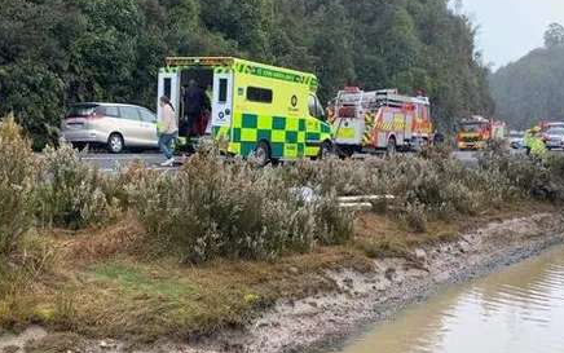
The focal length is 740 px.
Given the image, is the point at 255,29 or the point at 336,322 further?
the point at 255,29

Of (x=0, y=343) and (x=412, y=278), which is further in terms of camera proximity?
(x=412, y=278)

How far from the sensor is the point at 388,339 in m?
7.19

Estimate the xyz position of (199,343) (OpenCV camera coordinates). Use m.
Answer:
(-0.67, 1.35, 5.94)

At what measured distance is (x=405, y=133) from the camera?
28.4m

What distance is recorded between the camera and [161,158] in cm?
1953

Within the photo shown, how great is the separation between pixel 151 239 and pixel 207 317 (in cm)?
167

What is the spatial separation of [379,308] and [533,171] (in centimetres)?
985

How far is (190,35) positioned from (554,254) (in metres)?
19.0

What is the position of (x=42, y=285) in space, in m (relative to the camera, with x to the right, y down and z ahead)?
(-1.93, 0.87, 5.87)

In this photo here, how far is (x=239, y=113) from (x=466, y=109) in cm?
4664

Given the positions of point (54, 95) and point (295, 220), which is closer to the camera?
point (295, 220)

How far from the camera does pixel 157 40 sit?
1067 inches

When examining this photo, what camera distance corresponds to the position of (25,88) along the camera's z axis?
22.0m

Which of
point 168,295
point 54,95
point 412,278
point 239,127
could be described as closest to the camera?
point 168,295

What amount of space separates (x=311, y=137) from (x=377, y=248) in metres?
10.3

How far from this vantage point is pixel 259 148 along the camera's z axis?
17.6 meters

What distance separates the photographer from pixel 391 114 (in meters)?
27.4

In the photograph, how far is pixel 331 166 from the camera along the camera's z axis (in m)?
12.3

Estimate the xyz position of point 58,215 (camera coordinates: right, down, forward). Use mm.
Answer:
(-2407, 418, 7914)

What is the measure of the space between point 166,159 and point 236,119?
182cm

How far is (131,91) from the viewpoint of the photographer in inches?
1050

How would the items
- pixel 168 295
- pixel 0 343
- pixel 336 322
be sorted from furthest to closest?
pixel 336 322 → pixel 168 295 → pixel 0 343
